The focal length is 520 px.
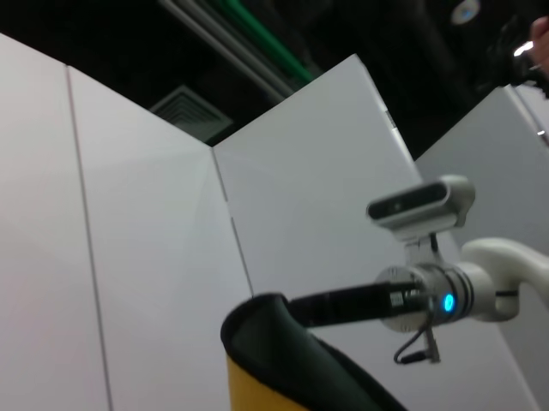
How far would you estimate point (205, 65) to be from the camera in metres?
2.794

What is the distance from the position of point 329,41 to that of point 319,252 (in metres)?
2.635

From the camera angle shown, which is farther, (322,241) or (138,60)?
(138,60)

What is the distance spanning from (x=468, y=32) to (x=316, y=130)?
334.0 centimetres

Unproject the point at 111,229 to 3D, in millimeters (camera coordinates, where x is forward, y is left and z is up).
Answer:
(800, 240, -32)

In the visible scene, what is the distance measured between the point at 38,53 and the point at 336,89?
0.565m

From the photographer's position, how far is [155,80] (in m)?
2.816

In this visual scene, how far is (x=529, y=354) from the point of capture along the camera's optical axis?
3.651ft

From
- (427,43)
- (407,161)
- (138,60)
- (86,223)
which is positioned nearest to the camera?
(86,223)

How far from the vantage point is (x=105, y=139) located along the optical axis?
898 millimetres

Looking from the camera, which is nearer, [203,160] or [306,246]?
[306,246]

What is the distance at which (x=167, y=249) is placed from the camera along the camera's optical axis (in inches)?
35.02

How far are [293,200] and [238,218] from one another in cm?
13.7

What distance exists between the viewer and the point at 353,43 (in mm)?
3420

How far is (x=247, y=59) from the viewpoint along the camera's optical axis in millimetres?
2726

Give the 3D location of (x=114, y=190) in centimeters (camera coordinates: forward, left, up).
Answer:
(85.2, 25.1, 2.9)

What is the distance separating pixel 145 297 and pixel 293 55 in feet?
8.134

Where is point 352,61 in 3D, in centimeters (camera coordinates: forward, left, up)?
(109.4, -17.5, 30.8)

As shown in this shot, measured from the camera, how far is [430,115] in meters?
4.415

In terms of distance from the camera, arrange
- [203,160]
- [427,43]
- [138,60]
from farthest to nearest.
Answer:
[427,43] → [138,60] → [203,160]

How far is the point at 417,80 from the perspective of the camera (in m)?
3.931

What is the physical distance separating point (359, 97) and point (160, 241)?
19.34 inches

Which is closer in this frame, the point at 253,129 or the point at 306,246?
the point at 306,246
